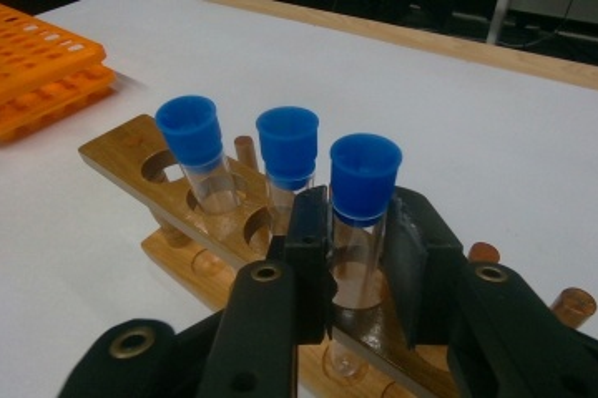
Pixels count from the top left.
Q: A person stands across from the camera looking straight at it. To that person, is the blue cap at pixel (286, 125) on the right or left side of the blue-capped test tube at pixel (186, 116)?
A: left
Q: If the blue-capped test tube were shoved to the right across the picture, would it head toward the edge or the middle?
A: the middle
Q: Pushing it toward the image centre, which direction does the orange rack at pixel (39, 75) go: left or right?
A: right
